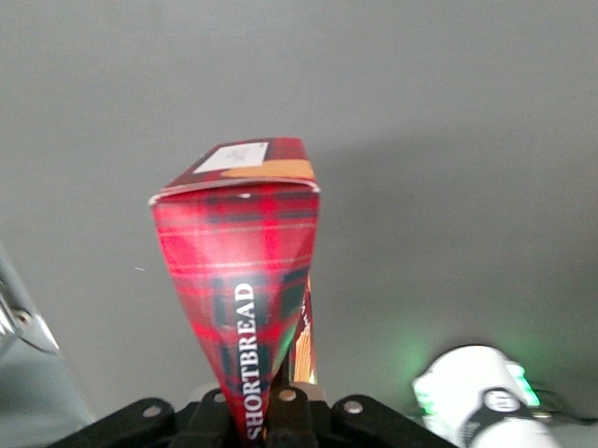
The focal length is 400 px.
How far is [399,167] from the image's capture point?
0.562 meters

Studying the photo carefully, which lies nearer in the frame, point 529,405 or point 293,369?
point 293,369

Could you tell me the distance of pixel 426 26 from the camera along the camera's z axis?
491 mm

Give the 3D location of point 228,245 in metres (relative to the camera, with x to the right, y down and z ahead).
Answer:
(-0.019, 0.006, 0.105)

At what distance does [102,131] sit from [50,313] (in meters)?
0.311

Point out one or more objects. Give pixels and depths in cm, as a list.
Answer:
- red cookie box (241, 261): 10.5 cm

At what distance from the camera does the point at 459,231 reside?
61.1 cm

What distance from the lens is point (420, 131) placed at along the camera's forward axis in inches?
21.39

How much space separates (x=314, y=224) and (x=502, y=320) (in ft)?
2.282

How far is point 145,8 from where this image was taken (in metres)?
0.460

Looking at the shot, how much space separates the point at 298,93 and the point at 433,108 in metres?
0.180

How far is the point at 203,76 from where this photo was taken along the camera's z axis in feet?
1.621

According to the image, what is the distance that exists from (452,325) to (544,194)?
0.845ft

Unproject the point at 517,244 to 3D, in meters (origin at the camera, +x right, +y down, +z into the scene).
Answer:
(0.340, 0.032, 0.628)

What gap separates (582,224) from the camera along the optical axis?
0.622 metres

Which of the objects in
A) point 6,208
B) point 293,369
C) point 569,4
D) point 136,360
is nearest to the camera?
point 293,369

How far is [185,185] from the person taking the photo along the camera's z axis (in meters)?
0.107

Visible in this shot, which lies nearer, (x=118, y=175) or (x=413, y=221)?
(x=118, y=175)
